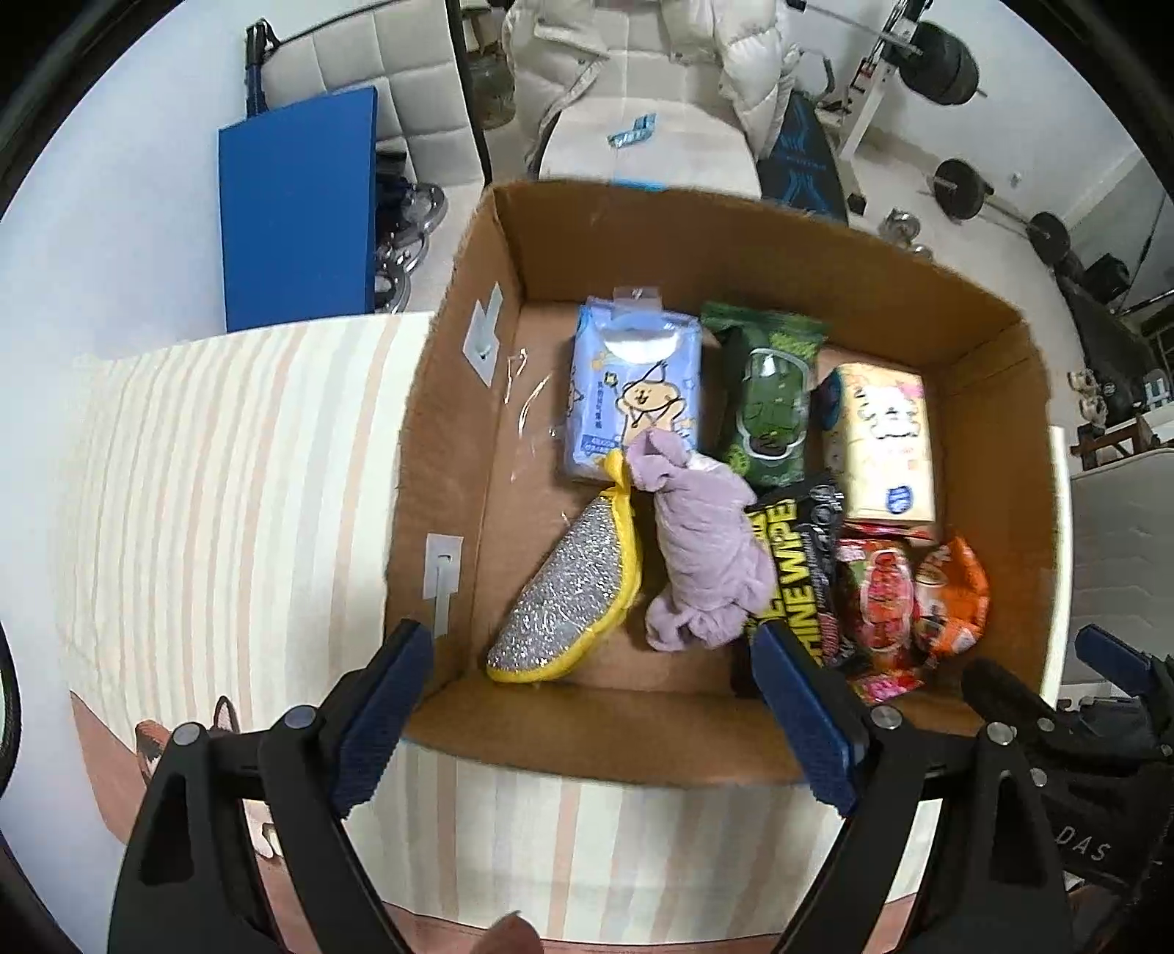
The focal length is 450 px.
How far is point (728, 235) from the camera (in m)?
0.202
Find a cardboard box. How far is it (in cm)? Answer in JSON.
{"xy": [637, 713], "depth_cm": 20.7}
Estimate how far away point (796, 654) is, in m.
0.093
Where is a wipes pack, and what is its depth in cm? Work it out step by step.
Location: (637, 359)
Endpoints: (570, 387), (698, 398)
Apparent size = √((698 - 570)² + (398 - 387)²) = 128 px
Physical size ≈ 6.8 cm
Distance = focal length × physical size / apparent size = 450 × 6.8 / 128 = 23.9 cm
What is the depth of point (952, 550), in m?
0.195
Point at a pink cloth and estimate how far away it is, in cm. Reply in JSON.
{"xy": [719, 568], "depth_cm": 20.5}
